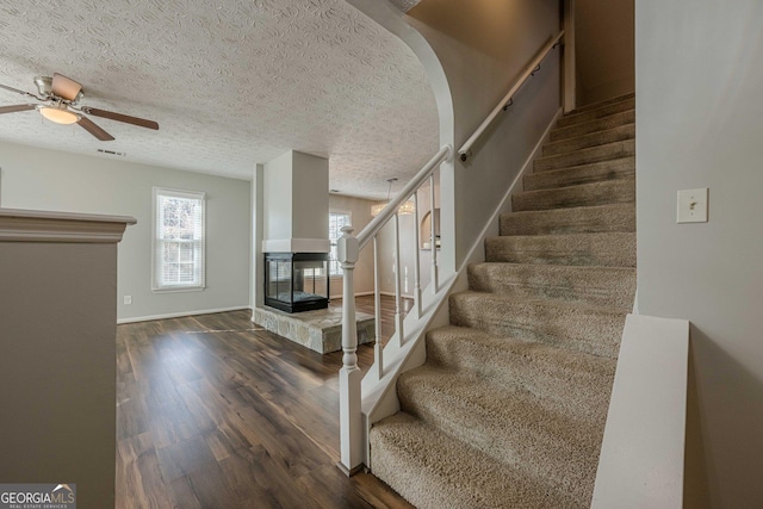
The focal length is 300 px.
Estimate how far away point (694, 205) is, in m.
1.01
